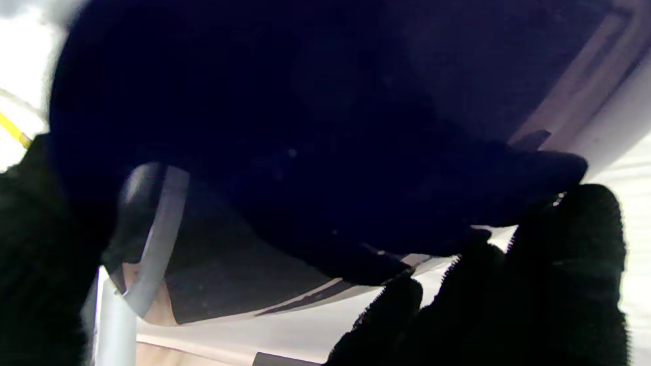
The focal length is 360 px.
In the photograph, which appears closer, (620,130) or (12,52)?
(620,130)

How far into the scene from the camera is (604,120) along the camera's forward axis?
9.4 cm

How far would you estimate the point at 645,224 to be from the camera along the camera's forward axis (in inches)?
5.49

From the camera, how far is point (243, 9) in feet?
0.235

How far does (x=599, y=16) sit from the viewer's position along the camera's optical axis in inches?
2.87

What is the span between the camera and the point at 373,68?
0.247 feet

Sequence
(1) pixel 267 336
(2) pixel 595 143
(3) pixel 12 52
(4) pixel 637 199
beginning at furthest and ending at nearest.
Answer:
(1) pixel 267 336, (3) pixel 12 52, (4) pixel 637 199, (2) pixel 595 143

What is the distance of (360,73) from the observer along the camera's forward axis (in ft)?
0.249

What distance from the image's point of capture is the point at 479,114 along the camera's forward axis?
8.2 centimetres

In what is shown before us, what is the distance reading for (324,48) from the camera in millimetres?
73

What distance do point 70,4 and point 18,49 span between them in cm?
4.2

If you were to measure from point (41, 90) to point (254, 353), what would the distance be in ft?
1.662

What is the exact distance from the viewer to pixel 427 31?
0.237ft

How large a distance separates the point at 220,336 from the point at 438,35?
0.554 meters

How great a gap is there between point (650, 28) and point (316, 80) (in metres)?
0.078

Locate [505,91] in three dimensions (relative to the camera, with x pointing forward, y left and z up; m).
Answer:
(0.079, -0.041, 0.021)

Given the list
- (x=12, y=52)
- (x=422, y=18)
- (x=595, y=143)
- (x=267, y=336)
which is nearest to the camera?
(x=422, y=18)

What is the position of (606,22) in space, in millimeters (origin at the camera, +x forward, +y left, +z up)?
(74, -60, 35)

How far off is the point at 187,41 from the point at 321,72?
0.085 ft

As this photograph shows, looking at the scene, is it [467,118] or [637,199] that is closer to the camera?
[467,118]

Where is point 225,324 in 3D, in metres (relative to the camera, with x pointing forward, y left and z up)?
(0.462, 0.127, -0.182)
